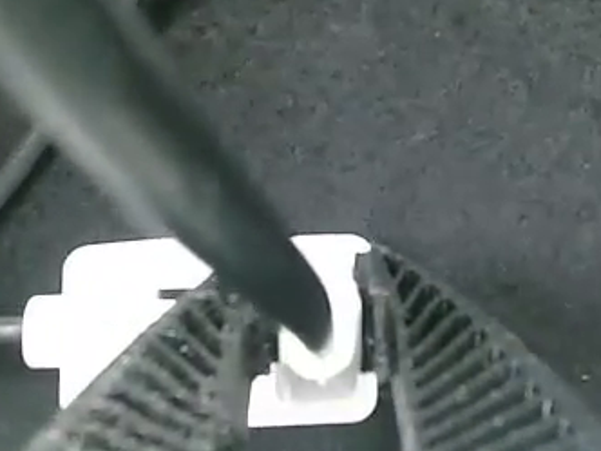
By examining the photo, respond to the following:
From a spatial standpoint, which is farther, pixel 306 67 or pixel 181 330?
pixel 306 67

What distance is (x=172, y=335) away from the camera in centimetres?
11.0

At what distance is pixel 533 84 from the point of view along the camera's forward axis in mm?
148

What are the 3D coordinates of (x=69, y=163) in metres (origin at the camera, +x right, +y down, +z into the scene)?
(-0.041, -0.011, 0.153)

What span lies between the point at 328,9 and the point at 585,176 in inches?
2.23

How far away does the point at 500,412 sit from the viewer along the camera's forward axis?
0.312 feet

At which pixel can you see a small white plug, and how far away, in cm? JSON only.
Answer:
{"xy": [306, 383], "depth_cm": 12.4}

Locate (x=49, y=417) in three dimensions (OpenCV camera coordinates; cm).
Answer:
(-4.3, 3.3, 15.1)

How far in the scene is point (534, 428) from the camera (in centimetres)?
9.2

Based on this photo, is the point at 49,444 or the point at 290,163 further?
the point at 290,163

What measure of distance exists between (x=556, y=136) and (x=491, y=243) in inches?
0.92

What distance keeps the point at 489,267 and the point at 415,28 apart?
46mm

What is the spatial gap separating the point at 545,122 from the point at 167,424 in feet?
0.291

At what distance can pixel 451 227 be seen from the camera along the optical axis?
0.147 metres

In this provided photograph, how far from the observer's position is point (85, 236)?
152 mm

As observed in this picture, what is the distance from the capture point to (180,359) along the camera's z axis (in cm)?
10.6

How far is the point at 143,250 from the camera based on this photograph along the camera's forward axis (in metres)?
0.142
